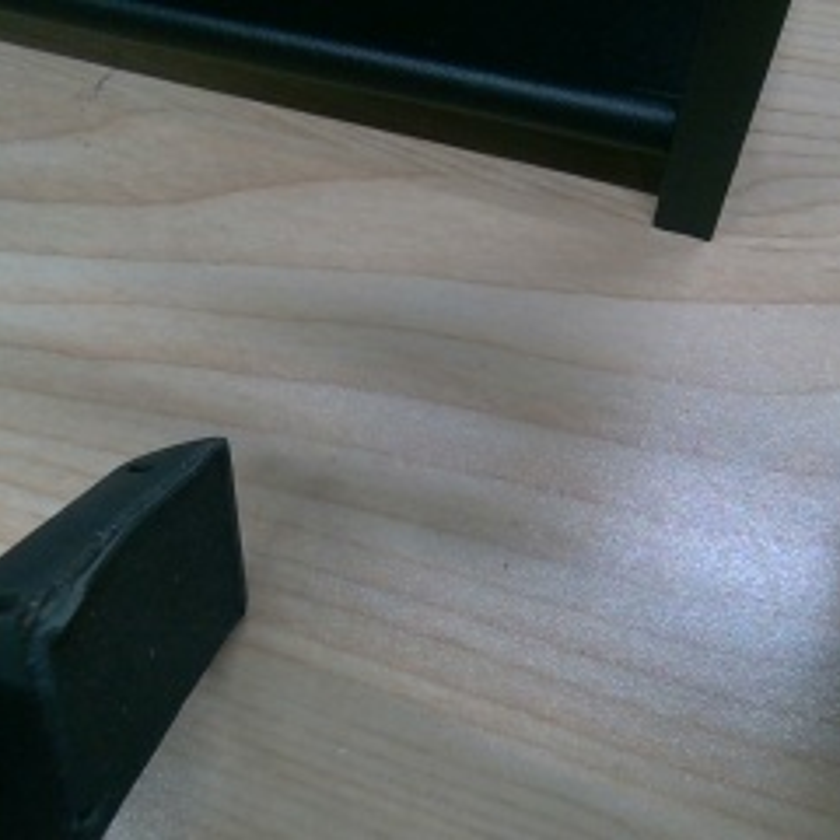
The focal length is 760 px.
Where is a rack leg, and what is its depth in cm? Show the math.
Location: (712, 120)
Edges: (685, 101), (748, 122)
Size in the image = √((748 - 685)² + (122 - 101)²) = 66 px
Actual size ≈ 1.1 cm
Distance from the camera = focal length · actual size / size in the image = 760 · 1.1 / 66 = 12.7 cm
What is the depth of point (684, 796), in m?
0.113
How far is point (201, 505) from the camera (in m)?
0.083
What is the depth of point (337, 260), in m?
0.157
